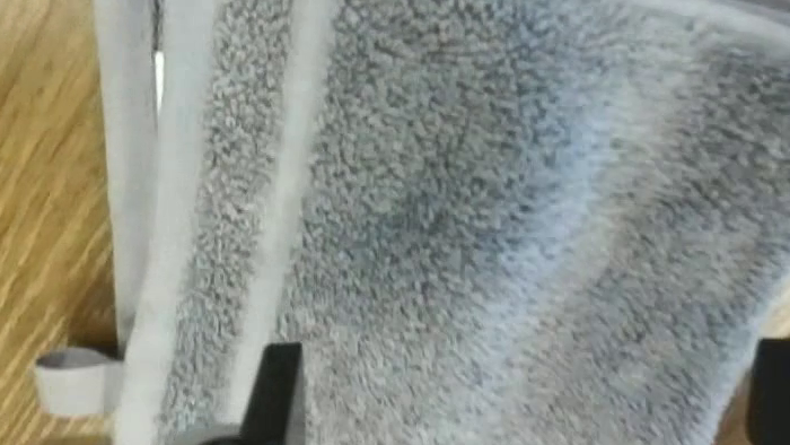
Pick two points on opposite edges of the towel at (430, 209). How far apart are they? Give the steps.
Actual size ≈ 16.3 cm
Opposite edges: (156, 143), (775, 294)
Apparent size = √((775 - 156)² + (294 - 143)²) = 637 px
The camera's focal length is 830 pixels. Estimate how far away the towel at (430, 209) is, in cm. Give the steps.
Distance = focal length × actual size / apparent size = 830 × 16.3 / 637 = 21.2 cm
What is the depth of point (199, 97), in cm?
19.5
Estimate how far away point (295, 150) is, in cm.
19.9
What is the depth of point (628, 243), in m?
0.21
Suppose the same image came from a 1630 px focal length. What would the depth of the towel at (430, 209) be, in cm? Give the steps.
Distance = focal length × actual size / apparent size = 1630 × 16.3 / 637 = 41.7 cm
